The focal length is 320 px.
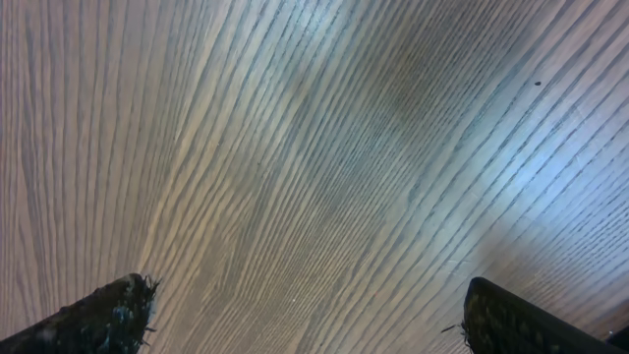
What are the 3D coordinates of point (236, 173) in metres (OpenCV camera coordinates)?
(-0.056, -0.002, 0.239)

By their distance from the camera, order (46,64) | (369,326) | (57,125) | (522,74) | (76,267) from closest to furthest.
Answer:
(522,74) → (46,64) → (57,125) → (369,326) → (76,267)

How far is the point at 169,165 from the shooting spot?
24.6 centimetres

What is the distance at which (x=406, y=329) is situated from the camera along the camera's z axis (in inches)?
10.97

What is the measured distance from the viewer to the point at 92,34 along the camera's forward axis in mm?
211

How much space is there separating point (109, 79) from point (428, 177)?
232mm

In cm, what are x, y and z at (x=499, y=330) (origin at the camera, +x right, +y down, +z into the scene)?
(4.8, 3.9, 8.0)

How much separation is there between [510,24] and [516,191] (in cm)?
10.4

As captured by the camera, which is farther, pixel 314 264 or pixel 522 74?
pixel 314 264

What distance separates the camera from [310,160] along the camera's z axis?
225mm

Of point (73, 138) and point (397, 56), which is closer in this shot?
point (397, 56)

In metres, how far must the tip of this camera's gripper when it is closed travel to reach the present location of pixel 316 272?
0.179

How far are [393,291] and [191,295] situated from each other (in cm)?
18.9

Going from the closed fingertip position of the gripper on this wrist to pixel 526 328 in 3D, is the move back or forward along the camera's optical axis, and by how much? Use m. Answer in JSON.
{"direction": "back", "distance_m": 0.024}

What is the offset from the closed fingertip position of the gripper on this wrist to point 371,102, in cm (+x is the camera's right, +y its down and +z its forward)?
(3.8, -8.1, 10.6)

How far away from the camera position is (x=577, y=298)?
0.237 meters

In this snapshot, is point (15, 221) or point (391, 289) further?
point (15, 221)

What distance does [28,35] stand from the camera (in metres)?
0.219

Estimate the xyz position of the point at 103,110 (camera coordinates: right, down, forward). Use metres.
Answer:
(-0.154, -0.048, 0.234)

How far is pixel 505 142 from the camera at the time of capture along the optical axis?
19.8 cm

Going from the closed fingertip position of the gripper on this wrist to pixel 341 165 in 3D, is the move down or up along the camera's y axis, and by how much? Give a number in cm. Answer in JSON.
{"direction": "up", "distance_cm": 4.2}

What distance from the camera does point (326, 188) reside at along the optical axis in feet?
0.760

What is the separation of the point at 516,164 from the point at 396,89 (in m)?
0.092

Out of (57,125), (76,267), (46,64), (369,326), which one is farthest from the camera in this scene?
(76,267)

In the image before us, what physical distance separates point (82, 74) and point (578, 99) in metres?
0.321

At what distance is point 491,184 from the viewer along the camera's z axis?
21.1cm
